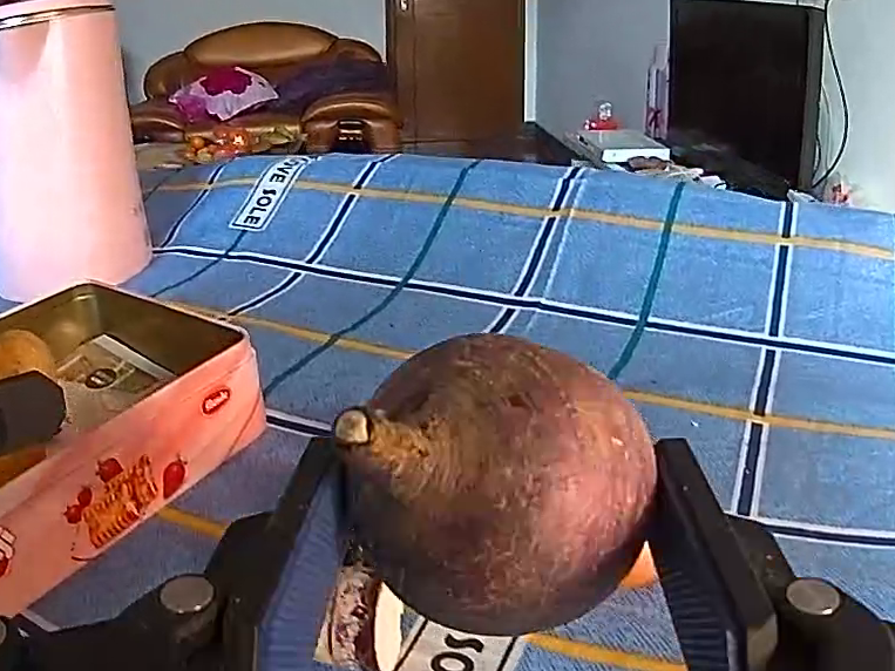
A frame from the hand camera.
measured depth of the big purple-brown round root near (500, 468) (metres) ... 0.092
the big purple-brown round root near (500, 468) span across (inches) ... 1.7
